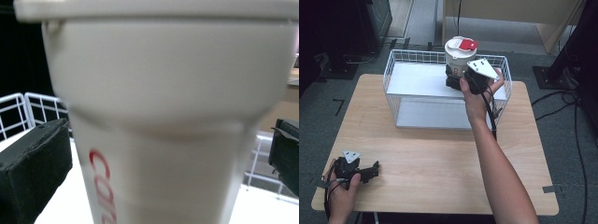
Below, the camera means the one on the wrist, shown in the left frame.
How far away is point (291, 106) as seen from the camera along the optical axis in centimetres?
128.5

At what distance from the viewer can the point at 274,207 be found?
0.165m

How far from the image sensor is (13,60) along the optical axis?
3.629 feet

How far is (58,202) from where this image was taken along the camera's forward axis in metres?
0.169

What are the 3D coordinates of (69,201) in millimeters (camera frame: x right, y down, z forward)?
(-67, 75, 170)

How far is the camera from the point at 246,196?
0.585 feet

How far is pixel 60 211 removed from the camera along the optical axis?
160 millimetres

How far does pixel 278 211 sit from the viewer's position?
0.530ft

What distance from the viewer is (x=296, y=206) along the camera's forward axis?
167mm

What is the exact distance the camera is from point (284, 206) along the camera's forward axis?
6.56 inches

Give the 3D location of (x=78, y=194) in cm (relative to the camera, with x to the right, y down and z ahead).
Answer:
(-6.2, 7.2, 17.7)
